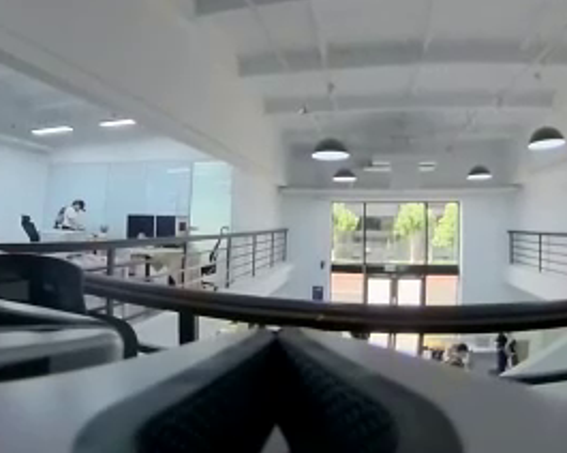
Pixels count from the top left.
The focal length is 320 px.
Guess how far the spot at pixel 101,332 is from the lens.
A: 8 centimeters
B: 4 centimeters
C: 14 centimeters
C
Distance of the spot at pixel 386,3 from the lens?
A: 506 centimeters
B: 315 centimeters
C: 196 centimeters
B
distance camera the spot at pixel 328,54
A: 428 centimeters
B: 256 centimeters
C: 153 centimeters
A
